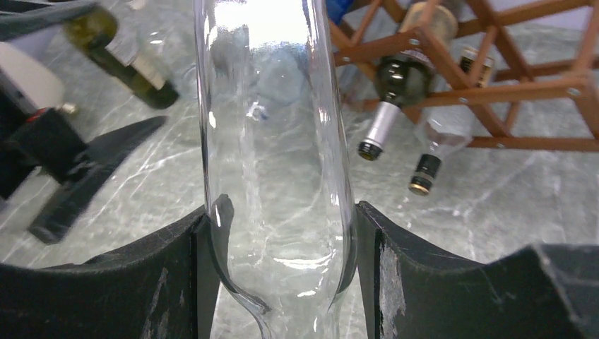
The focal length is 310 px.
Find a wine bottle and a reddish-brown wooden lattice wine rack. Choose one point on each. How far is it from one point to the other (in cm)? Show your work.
Wine bottle: pixel (102, 39), depth ≈ 42.8 cm
Reddish-brown wooden lattice wine rack: pixel (575, 86), depth ≈ 28.3 cm
Gap across the image ≈ 54.8 cm
Depth gap = 42.8 − 28.3 = 14.5 cm
Total distance = √(gap across the image² + depth gap²) = √(54.8² + 14.5²) = 56.7 cm
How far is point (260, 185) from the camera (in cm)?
12.2
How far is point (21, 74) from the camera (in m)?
0.48
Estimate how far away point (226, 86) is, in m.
0.12
